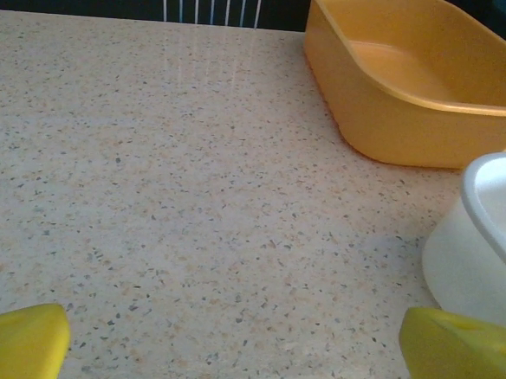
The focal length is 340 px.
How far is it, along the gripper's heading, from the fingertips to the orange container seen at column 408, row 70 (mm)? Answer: 326 mm
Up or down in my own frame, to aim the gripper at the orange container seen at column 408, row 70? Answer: Up
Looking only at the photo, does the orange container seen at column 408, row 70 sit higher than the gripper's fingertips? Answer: Yes
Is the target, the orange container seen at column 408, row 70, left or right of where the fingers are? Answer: Right
